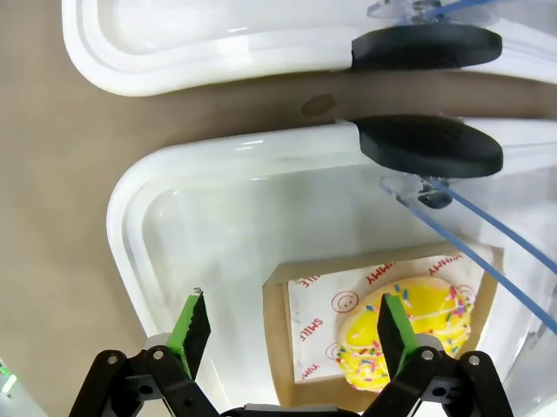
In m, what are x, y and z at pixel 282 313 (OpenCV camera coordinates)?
(0.002, 0.059, 0.189)

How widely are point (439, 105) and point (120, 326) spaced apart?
0.258 meters

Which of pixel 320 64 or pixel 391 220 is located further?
pixel 391 220

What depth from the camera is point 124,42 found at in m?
0.119

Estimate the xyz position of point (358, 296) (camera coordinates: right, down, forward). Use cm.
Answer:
(5.0, 5.0, 19.2)

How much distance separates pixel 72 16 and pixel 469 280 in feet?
0.861

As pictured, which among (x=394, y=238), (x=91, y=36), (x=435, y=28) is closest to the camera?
(x=435, y=28)

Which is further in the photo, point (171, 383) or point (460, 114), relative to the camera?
point (460, 114)

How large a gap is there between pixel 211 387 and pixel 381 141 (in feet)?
0.689

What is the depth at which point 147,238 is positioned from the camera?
0.512ft

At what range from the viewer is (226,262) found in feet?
0.581

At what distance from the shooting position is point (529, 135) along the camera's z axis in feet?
0.466

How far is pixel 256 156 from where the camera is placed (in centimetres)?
13.8

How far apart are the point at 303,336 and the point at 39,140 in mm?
214

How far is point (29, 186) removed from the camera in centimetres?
15.8

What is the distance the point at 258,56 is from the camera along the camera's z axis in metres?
0.121

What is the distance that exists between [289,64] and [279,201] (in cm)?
7.0

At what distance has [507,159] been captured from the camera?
15.1cm

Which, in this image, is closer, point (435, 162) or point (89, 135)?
point (435, 162)

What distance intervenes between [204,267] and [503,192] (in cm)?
19.5

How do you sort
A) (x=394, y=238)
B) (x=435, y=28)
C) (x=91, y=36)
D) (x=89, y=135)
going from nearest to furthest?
(x=435, y=28), (x=91, y=36), (x=89, y=135), (x=394, y=238)

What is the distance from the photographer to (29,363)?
225 millimetres

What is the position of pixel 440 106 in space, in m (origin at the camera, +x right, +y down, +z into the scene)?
(0.091, -0.063, 0.154)
